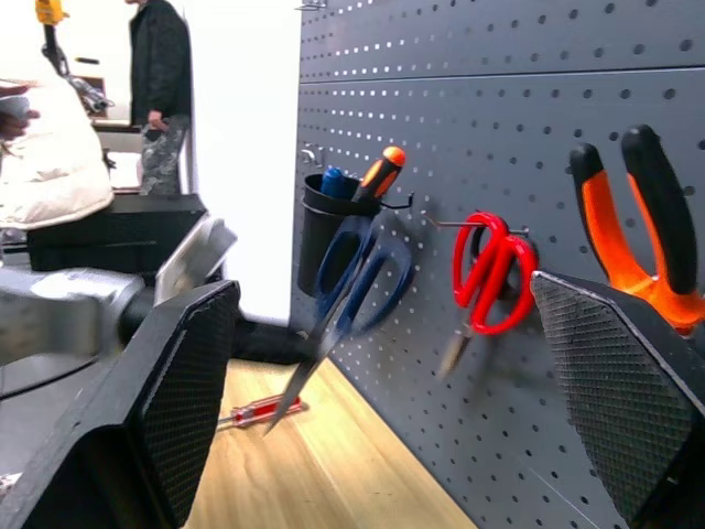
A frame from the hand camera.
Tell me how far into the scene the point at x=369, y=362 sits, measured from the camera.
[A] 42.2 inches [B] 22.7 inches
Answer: B
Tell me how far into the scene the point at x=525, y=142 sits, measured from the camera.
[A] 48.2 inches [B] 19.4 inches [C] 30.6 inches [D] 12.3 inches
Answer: D
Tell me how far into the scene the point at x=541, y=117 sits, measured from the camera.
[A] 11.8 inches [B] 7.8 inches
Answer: A
